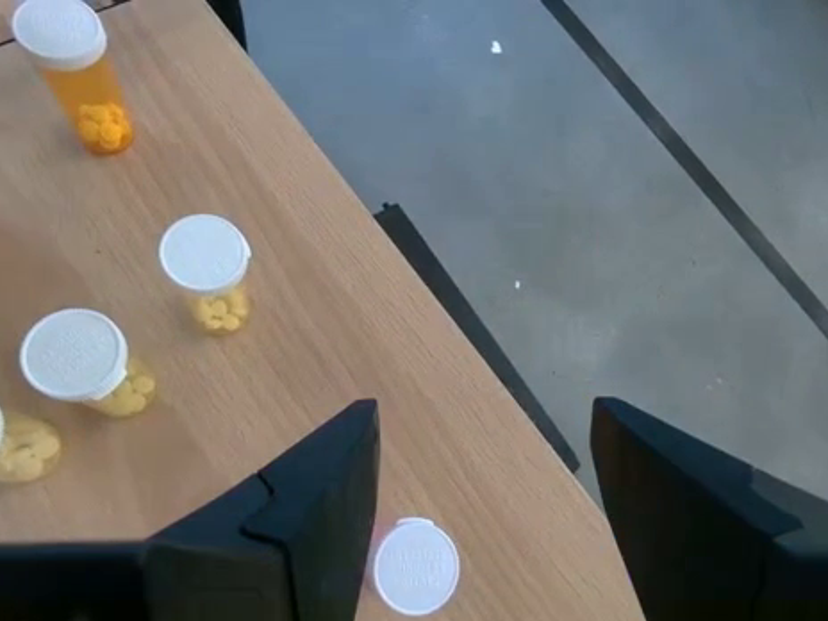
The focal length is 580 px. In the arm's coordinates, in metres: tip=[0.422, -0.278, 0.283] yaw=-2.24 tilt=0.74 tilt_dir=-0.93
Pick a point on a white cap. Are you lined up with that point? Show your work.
White cap: at (414, 566)
Going straight down, the gripper lands at: (387, 481)
Offset right in the picture ≈ 0.000 m
Offset up in the picture ≈ -0.029 m
Picture right, in the arm's axes = (cos(yaw), sin(yaw)) = (cos(-2.24), sin(-2.24)) = (-0.620, -0.784)
Picture up, in the arm's axes = (-sin(yaw), cos(yaw)) = (0.784, -0.620)
Move = offset right × picture right + offset up × picture up = 0.000 × (-0.620, -0.784) + (-0.029) × (0.784, -0.620) = (-0.023, 0.018) m
Goal = tip + move = (0.422, -0.278) + (-0.023, 0.018) = (0.399, -0.260) m
Distance to move = √((-0.023)² + 0.018²) = 0.029 m
Lined up (within 0.02 m)? 0.029 ≥ 0.02, so no
